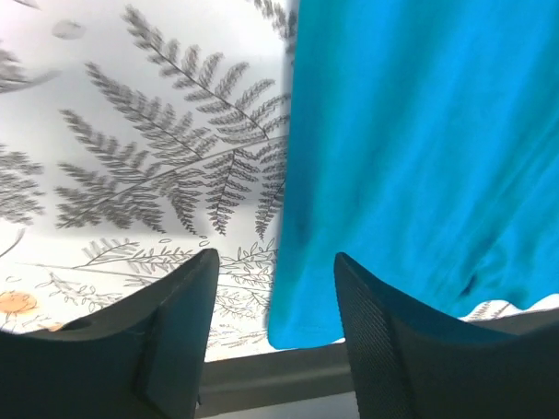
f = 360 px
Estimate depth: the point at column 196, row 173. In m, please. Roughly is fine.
0.13 metres.
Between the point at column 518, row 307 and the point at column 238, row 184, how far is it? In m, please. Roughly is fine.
0.23 metres.
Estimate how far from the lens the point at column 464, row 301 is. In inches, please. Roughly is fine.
9 inches.
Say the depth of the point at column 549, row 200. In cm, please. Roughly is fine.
18 centimetres.
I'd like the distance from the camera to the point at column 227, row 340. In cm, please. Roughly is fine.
23 centimetres.
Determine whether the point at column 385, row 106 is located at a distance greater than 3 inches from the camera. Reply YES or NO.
YES.
